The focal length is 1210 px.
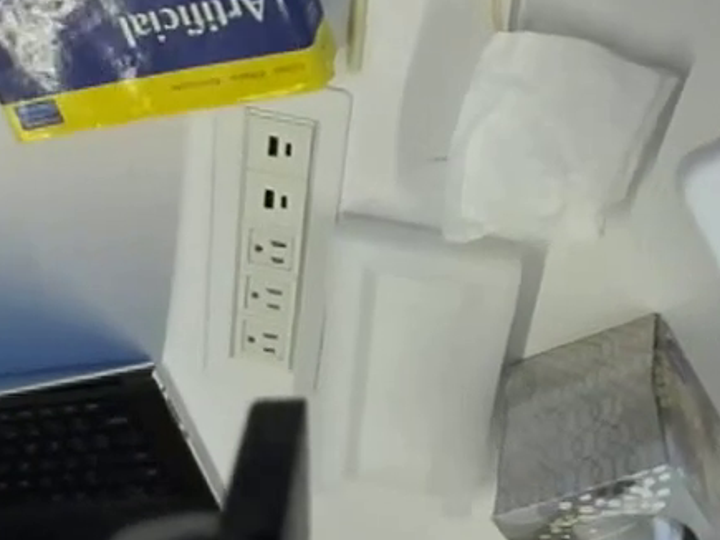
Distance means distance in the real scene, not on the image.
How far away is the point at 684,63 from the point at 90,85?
0.323m

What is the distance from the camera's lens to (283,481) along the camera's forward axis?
13.3cm

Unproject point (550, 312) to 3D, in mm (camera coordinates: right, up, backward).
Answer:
(123, -27, -777)

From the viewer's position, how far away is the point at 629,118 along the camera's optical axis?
664mm

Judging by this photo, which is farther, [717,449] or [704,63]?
[717,449]

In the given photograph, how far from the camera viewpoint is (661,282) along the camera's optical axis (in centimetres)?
74.3

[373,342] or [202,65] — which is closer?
[202,65]

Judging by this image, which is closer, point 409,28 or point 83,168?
point 409,28

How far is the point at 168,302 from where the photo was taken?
0.851 m

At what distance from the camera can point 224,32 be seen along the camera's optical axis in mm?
643

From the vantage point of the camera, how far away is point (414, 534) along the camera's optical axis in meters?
0.936

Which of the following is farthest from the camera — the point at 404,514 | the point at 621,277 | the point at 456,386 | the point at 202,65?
the point at 404,514

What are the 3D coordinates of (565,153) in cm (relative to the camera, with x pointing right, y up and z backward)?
(11.6, 6.5, -68.0)

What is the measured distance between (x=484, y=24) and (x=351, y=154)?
119 millimetres

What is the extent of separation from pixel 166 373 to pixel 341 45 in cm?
31.4

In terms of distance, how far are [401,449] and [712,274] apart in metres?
0.264

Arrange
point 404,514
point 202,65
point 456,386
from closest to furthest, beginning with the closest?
point 202,65 < point 456,386 < point 404,514

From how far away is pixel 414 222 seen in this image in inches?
29.86

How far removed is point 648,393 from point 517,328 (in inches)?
4.48

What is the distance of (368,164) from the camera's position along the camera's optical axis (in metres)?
0.737

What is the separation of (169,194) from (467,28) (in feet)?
0.759

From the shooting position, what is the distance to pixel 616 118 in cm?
66.5

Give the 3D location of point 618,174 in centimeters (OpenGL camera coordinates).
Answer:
(14.6, 5.4, -68.3)
